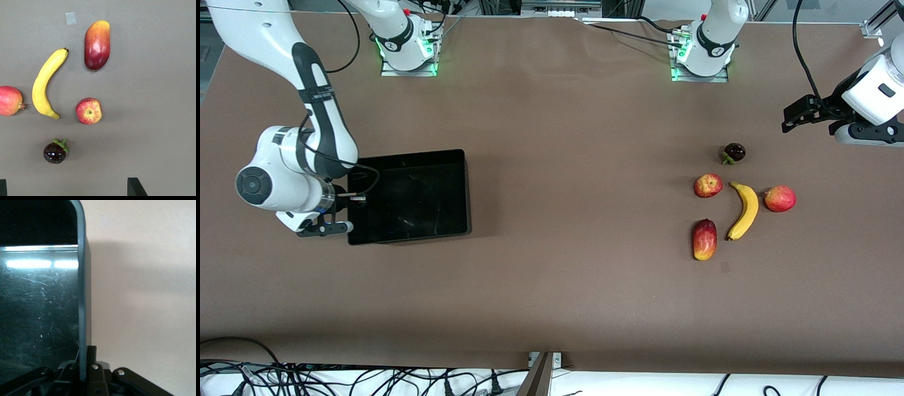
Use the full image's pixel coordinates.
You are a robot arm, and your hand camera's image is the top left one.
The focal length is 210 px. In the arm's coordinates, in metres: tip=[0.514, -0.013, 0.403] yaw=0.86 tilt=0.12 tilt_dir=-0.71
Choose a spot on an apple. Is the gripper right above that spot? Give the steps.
Apple: pixel (89, 110)
Going straight down, the gripper lands at: (77, 98)
Error right in the picture: about 0.030 m
Error up in the picture: about -0.023 m
Picture right, in the arm's axes = (cos(yaw), sin(yaw)) = (cos(0.86), sin(0.86)) = (0.652, 0.758)
Picture up, in the arm's axes = (-sin(yaw), cos(yaw)) = (-0.758, 0.652)
Move = error right * picture right + error up * picture up = 0.030 * (0.652, 0.758) + (-0.023) * (-0.758, 0.652) = (0.037, 0.008) m
New position = tip + move = (0.514, -0.013) + (0.037, 0.008) = (0.551, -0.005) m
Length of the move = sqrt(0.037^2 + 0.008^2) = 0.038 m
Lined up (within 0.02 m)? 0.038 >= 0.02, so no
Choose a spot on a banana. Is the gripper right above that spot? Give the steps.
Banana: pixel (45, 85)
Going straight down, the gripper lands at: (77, 98)
Error right in the picture: about -0.081 m
Error up in the picture: about 0.041 m
Picture right, in the arm's axes = (cos(yaw), sin(yaw)) = (cos(0.86), sin(0.86)) = (0.652, 0.758)
Picture up, in the arm's axes = (-sin(yaw), cos(yaw)) = (-0.758, 0.652)
Move = error right * picture right + error up * picture up = -0.081 * (0.652, 0.758) + 0.041 * (-0.758, 0.652) = (-0.084, -0.035) m
New position = tip + move = (0.514, -0.013) + (-0.084, -0.035) = (0.430, -0.048) m
Length of the move = sqrt((-0.084)^2 + (-0.035)^2) = 0.091 m
Lined up (within 0.02 m)? 0.091 >= 0.02, so no
